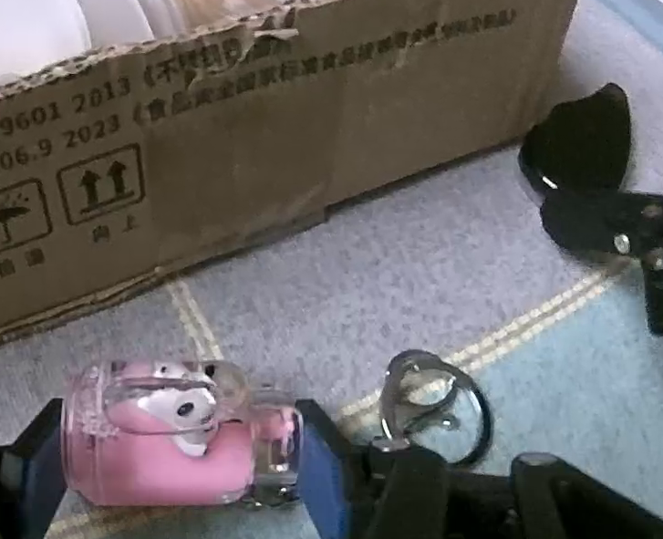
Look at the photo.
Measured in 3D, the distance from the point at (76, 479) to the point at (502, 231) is 0.155 m.
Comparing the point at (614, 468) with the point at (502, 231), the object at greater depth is the point at (502, 231).
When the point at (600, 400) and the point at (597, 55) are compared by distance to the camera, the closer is the point at (600, 400).
